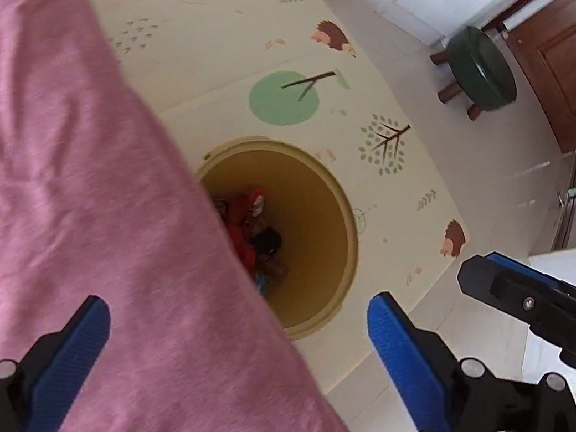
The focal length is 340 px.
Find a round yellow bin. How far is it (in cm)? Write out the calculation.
Location: (341, 222)
Edge pixels: (247, 140), (339, 309)
Apparent size = √((339 - 247)² + (309 - 140)²) = 192 px
Physical size ≈ 28.5 cm
Distance = focal length × physical size / apparent size = 340 × 28.5 / 192 = 50.5 cm
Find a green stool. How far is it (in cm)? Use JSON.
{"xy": [482, 75], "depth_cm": 90.2}
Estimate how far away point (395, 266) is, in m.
0.854
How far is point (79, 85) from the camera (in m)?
0.195
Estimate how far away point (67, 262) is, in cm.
16.6
